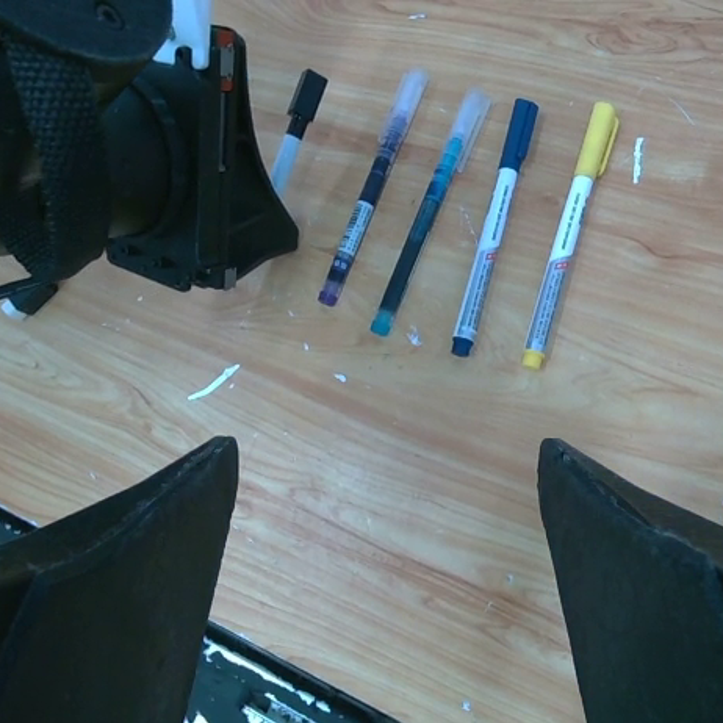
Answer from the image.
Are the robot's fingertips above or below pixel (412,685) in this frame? Above
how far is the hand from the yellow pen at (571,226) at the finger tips Around 19.6 cm
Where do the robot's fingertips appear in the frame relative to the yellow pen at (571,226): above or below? Below
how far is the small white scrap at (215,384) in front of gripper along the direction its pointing Around 12.7 cm
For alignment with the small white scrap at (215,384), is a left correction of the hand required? Yes
